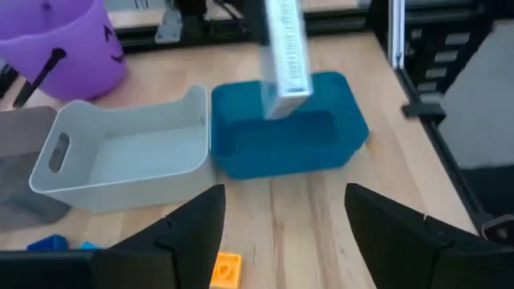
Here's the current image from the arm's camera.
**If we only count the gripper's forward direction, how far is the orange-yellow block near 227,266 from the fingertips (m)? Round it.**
0.12 meters

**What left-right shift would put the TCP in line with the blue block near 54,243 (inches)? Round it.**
10 inches left

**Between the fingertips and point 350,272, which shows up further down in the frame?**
point 350,272

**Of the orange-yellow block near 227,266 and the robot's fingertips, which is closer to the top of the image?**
the robot's fingertips

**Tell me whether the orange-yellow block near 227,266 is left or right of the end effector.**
left

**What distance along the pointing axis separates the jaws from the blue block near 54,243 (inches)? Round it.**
6 inches

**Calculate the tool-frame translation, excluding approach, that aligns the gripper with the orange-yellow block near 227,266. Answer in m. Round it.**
0.04 meters left / 0.15 meters down

